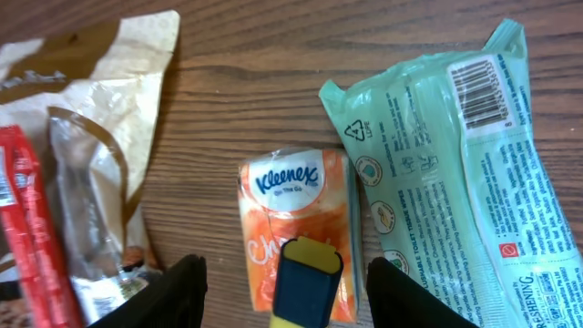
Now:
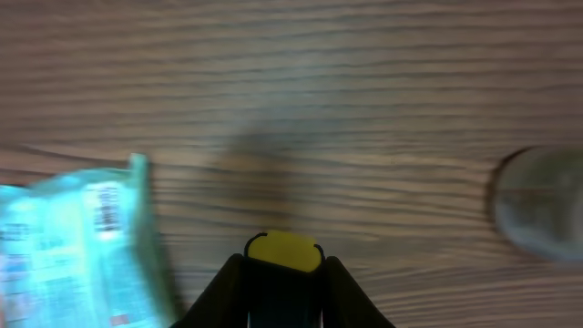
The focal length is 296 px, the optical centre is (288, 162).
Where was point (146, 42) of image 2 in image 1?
out of view
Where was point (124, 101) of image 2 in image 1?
out of view
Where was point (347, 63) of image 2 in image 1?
out of view
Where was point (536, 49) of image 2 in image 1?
out of view
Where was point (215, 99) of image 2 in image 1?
out of view
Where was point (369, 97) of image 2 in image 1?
out of view
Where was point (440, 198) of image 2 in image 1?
out of view
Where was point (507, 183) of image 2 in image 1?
out of view
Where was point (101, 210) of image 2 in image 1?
[471, 92]
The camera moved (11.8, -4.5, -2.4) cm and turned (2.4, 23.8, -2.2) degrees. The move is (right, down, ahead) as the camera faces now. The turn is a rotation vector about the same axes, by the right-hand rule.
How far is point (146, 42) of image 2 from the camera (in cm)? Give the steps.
Match in image 1: out of view, so can't triangulate
Estimated depth ≈ 17.3 cm
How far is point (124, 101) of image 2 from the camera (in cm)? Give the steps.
Match in image 1: out of view, so can't triangulate
Estimated depth ≈ 17.3 cm
